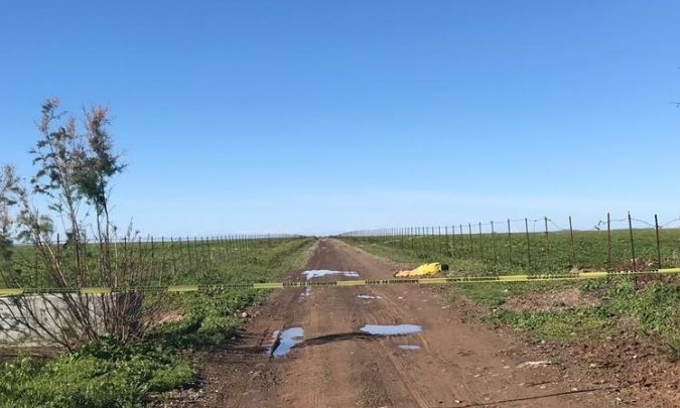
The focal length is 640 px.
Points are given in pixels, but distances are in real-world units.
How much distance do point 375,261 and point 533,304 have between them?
2823 cm

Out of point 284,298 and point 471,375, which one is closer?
point 471,375

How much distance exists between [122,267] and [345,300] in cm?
766

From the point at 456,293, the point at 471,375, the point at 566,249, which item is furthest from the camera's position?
the point at 566,249

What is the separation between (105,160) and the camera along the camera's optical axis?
11.2 meters

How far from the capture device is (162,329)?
13.1 m

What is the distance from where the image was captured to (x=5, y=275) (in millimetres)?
12614

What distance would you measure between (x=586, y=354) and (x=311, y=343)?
473 cm

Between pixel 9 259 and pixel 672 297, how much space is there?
39.8 ft

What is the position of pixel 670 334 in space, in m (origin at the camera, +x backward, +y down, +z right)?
(-9.00, 1.78, 4.47)

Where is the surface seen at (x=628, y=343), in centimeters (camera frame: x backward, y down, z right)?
(-987, 208, 429)

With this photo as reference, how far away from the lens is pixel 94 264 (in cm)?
1229

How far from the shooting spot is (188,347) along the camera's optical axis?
11.2 m

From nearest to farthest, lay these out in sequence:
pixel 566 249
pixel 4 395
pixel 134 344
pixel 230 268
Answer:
1. pixel 4 395
2. pixel 134 344
3. pixel 230 268
4. pixel 566 249

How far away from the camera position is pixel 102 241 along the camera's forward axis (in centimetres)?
1147

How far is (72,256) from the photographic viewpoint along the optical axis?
37.8 feet

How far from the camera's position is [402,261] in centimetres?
4141

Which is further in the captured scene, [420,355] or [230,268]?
[230,268]

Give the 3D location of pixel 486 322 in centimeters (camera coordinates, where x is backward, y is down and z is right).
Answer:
(-1301, 238, 290)

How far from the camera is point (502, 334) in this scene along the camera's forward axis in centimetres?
1160

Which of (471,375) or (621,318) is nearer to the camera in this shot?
(471,375)

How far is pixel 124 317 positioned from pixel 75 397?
4.35 m

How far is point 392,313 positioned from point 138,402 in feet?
27.8
